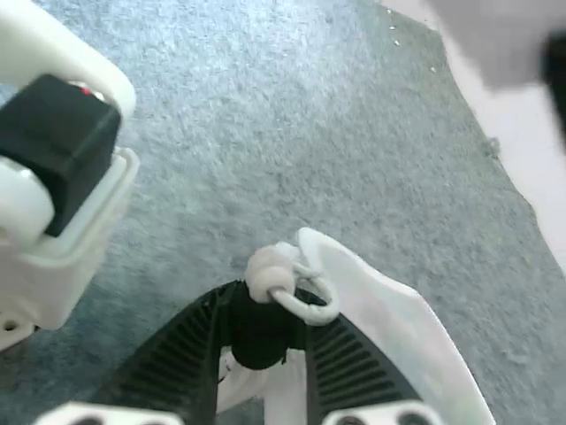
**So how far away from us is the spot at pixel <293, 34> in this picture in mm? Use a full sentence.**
The spot at pixel <293, 34> sits 415 millimetres from the camera.

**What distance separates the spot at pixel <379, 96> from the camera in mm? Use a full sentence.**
Seen from the camera, the spot at pixel <379, 96> lies at a depth of 437 millimetres.

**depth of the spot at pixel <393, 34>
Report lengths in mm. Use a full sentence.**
Relative to the camera, the spot at pixel <393, 34> sits at a depth of 535 millimetres.

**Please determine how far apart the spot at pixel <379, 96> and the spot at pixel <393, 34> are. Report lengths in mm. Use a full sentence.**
Going straight from the spot at pixel <379, 96> to the spot at pixel <393, 34> covers 154 millimetres.

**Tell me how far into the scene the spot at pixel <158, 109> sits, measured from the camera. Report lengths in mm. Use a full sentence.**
The spot at pixel <158, 109> appears at a camera distance of 284 millimetres.

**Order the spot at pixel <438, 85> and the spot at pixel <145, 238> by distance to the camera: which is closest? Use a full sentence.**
The spot at pixel <438, 85> and the spot at pixel <145, 238> differ in depth, and the closer of them is the spot at pixel <145, 238>.

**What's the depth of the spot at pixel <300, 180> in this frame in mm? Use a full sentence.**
Seen from the camera, the spot at pixel <300, 180> lies at a depth of 315 millimetres.

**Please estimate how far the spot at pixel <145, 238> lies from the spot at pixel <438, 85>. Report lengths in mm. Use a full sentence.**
Between the spot at pixel <145, 238> and the spot at pixel <438, 85>, the distance is 441 millimetres.

